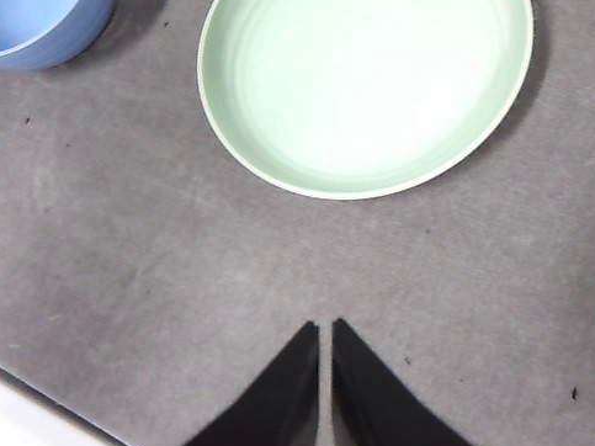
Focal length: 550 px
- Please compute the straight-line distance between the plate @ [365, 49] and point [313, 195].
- Looks like 0.107 m.
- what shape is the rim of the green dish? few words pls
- Round, roughly circular
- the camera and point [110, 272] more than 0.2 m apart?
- yes
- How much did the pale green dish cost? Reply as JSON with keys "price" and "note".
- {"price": null, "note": "can't tell the price from a photo"}
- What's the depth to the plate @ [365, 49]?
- Looks like 0.354 m.
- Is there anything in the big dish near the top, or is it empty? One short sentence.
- The part of the dish in view is empty.
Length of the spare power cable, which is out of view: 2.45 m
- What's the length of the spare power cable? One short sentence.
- The spare power cable is 2.45 m long.
